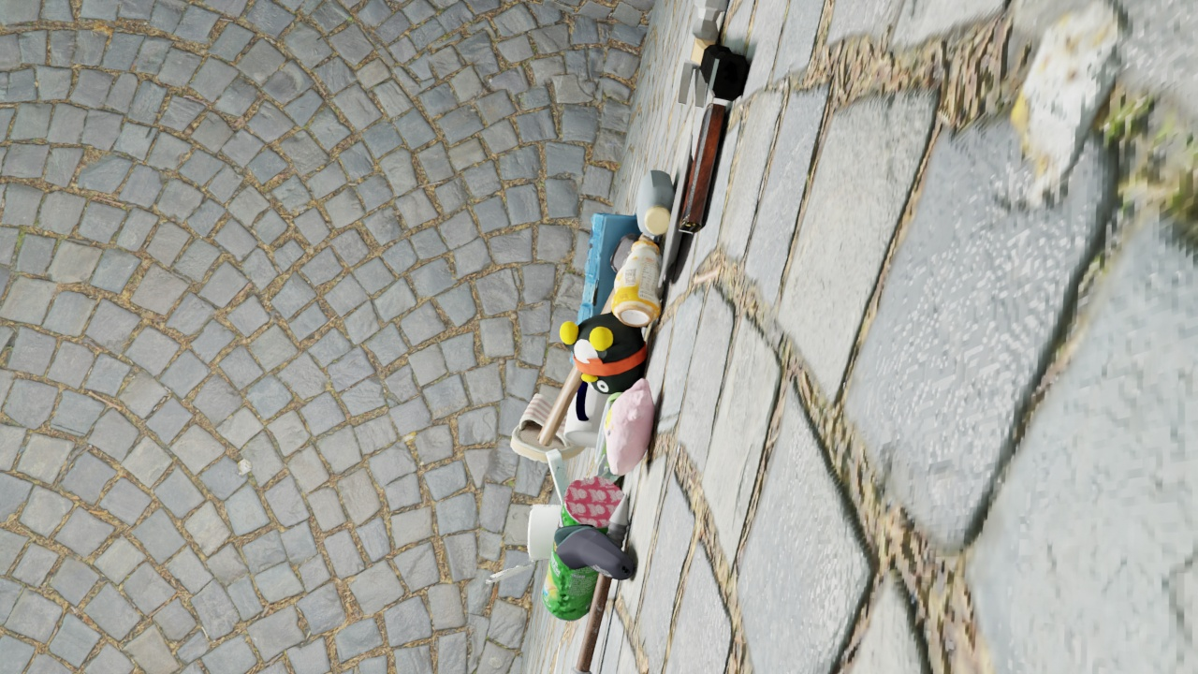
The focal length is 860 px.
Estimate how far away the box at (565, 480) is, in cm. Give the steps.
Opposite edges: (558, 501), (617, 480)
Physical size ≈ 8.5 cm
Size in the image = √((617 − 558)² + (501 − 480)²) = 63 px
Distance = focal length × physical size / size in the image = 860 × 8.5 / 63 = 116.0 cm
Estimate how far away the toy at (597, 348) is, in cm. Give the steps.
Opposite edges: (562, 342), (645, 342)
Physical size ≈ 10.7 cm
Size in the image = 645 − 562 = 83 px
Distance = focal length × physical size / size in the image = 860 × 10.7 / 83 = 110.9 cm
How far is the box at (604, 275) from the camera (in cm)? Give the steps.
Opposite edges: (610, 213), (595, 315)
Physical size ≈ 15.6 cm
Size in the image = √((610 − 595)² + (315 − 213)²) = 103 px
Distance = focal length × physical size / size in the image = 860 × 15.6 / 103 = 130.3 cm
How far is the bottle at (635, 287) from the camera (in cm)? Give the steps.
Opposite edges: (643, 235), (641, 327)
Physical size ≈ 11.6 cm
Size in the image = √((643 − 641)² + (327 − 235)²) = 92 px
Distance = focal length × physical size / size in the image = 860 × 11.6 / 92 = 108.4 cm
